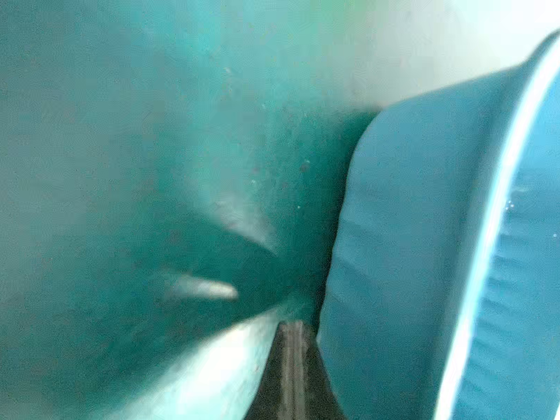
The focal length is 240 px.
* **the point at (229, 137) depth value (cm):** 8
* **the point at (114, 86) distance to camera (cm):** 7
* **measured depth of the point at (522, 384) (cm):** 15
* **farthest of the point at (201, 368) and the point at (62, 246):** point at (201, 368)
